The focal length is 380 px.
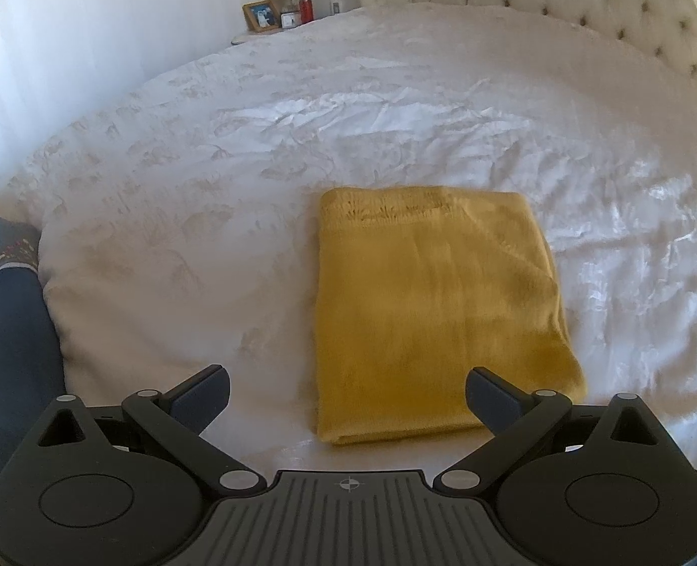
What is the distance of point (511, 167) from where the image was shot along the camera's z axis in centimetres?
42.1

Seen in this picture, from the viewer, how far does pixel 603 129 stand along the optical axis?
0.514 metres

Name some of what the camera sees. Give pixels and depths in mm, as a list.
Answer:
- bed (303, 160): 442 mm

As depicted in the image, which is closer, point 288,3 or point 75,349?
point 75,349

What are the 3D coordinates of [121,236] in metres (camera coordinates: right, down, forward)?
(-0.254, -0.052, 0.361)

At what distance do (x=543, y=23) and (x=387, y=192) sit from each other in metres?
1.060

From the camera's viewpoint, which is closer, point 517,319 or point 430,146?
point 517,319

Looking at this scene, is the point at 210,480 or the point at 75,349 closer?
the point at 210,480

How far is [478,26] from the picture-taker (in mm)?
897

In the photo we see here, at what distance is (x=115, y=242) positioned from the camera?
35.3cm

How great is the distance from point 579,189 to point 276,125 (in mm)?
431

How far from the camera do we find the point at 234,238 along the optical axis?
347mm

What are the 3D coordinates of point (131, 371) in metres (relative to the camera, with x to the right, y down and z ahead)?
(-0.169, 0.070, 0.250)

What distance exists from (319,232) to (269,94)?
0.402 metres

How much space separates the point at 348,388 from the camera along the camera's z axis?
0.231 meters

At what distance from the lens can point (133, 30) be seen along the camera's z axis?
3.271ft

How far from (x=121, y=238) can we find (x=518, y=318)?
1.305 ft

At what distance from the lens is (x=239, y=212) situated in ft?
1.227
